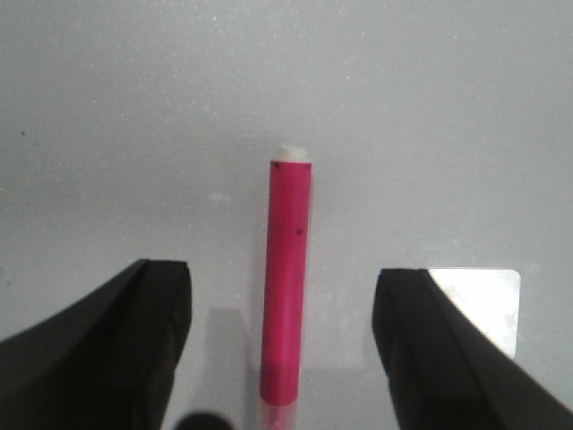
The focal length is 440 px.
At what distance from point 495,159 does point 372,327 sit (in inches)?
3.82

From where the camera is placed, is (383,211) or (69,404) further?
(383,211)

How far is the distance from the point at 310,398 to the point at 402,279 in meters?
0.100

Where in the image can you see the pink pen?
[287, 287]

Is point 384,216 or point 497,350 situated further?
point 384,216

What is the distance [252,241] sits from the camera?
0.175m

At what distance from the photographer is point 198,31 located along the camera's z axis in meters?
0.168

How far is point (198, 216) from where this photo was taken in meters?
0.174

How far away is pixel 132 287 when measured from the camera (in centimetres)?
9.6

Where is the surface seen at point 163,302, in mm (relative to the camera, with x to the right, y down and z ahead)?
(-26, 22, 93)

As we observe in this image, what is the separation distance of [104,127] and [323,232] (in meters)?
0.095

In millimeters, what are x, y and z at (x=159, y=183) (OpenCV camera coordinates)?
(-50, -5, 173)

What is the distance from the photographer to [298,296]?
16.5 cm

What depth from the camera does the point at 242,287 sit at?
17.7 cm

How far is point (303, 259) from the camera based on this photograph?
0.166 meters

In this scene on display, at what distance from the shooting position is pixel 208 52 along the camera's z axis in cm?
16.8

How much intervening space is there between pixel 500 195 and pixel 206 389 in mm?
140
